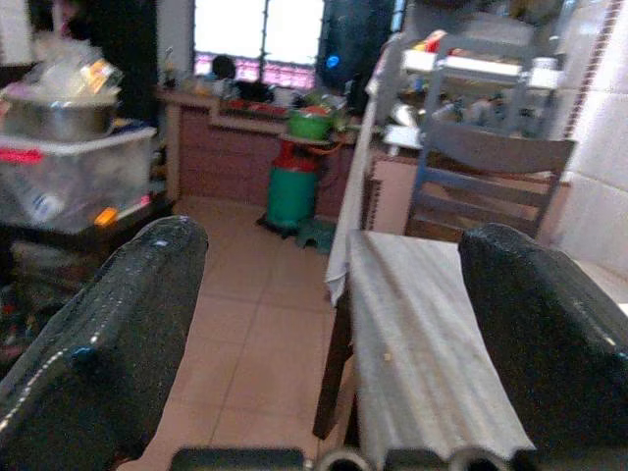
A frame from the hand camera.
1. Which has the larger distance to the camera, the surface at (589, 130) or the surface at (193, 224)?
The surface at (589, 130).
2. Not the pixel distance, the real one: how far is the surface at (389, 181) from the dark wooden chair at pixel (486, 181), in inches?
10.5 in.
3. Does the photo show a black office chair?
No.
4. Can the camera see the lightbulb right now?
No.
